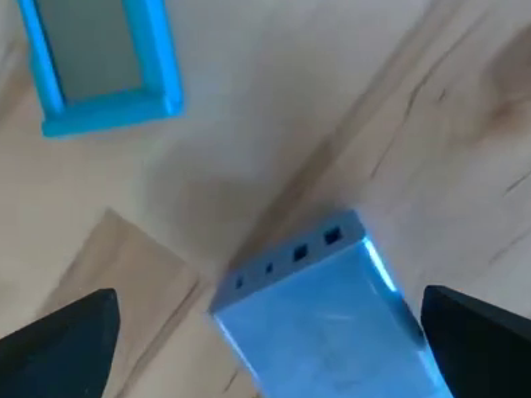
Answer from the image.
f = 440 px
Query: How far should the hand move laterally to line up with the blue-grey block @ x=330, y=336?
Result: 0.012 m to the right to line up with the blue-grey block @ x=330, y=336.
